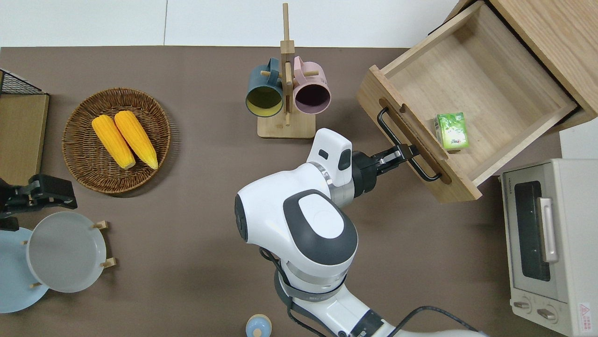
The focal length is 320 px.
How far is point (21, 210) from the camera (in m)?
0.439
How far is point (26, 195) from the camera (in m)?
0.431
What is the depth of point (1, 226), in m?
0.481
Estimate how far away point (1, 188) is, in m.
0.400
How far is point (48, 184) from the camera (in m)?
0.440
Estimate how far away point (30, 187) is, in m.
0.427
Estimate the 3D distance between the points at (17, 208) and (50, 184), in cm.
4.9
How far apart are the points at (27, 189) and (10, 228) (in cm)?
12.6
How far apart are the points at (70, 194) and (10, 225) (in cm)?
12.3
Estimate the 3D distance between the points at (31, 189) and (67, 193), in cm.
4.7
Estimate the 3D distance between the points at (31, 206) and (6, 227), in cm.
9.2
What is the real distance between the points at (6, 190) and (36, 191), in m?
0.029
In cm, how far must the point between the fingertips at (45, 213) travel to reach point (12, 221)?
4.4
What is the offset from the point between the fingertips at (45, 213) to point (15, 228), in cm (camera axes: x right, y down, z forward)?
-3.6, 2.2, -1.2
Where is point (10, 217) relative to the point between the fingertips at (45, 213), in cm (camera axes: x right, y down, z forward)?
-4.3, 0.4, -1.5
